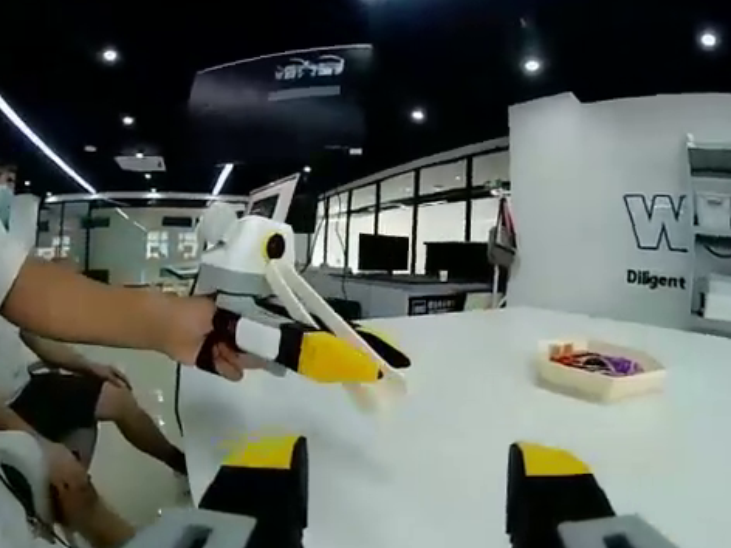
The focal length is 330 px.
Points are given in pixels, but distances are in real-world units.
Question: how far between the spot at <392, 27> and the spot at <454, 389>
Tell me briefly.
Answer: I'd say 2.84 m.

Question: Report the depth value at the spot at <168, 411>. Tell me briefly.
Answer: That's 1.54 m.

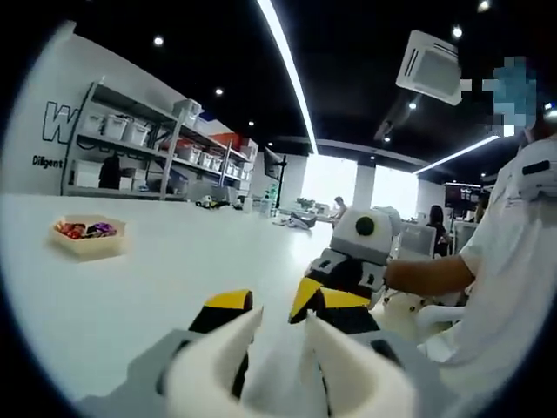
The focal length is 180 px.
Question: how far between the spot at <369, 246> and the spot at <316, 126>
Tell me briefly.
Answer: I'd say 4.81 m.

Question: Report the depth value at the spot at <402, 116>. Tell me briefly.
Answer: That's 2.74 m.

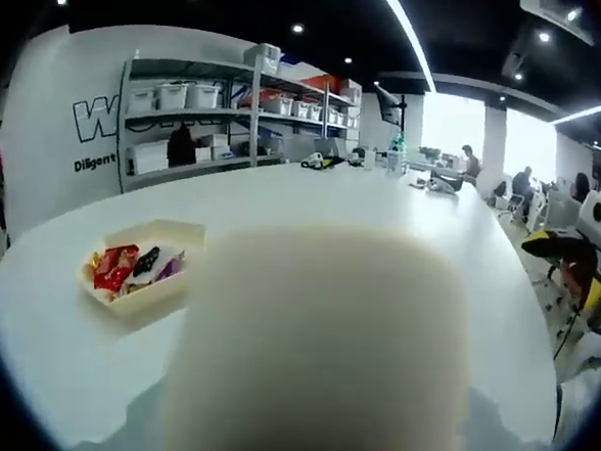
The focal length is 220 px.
Question: how far between the spot at <371, 345> and the spot at <306, 279>
Tell me briefly.
Answer: I'd say 0.11 m.

Question: Report the depth value at the spot at <371, 345>. Tell me briefly.
Answer: That's 0.15 m.

